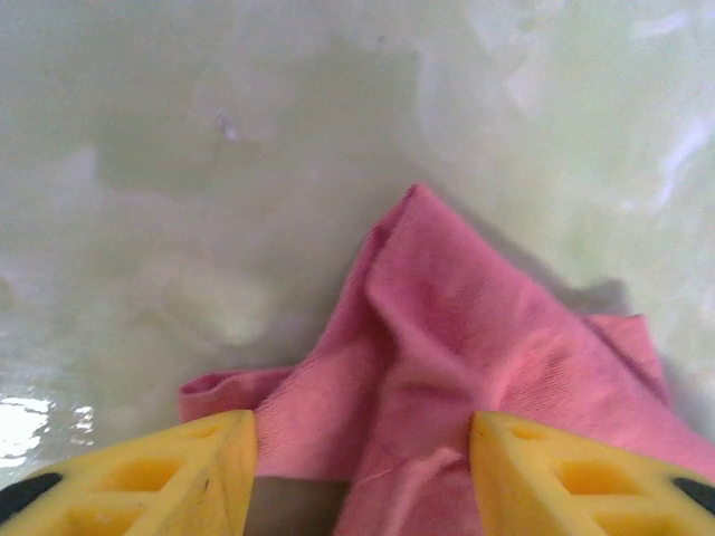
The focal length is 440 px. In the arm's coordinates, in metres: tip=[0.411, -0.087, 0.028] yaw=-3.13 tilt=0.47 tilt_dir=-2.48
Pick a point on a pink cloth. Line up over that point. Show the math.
Pink cloth: at (440, 334)
Going straight down, the gripper lands at: (346, 383)
Gap right in the picture: about 0.023 m
Gap up in the picture: about 0.010 m
Picture right, in the arm's axes = (cos(yaw), sin(yaw)) = (cos(-3.13), sin(-3.13)) = (-1.000, -0.012)
Picture up, in the arm's axes = (-sin(yaw), cos(yaw)) = (0.012, -1.000)
Move = gap right * picture right + gap up * picture up = 0.023 * (-1.000, -0.012) + 0.010 * (0.012, -1.000) = (-0.023, -0.010) m
Target = tip + move = (0.411, -0.087) + (-0.023, -0.010) = (0.388, -0.097) m
Distance to move = sqrt((-0.023)^2 + (-0.010)^2) = 0.025 m
Already lined up (within 0.02 m)? 0.025 >= 0.02, so no
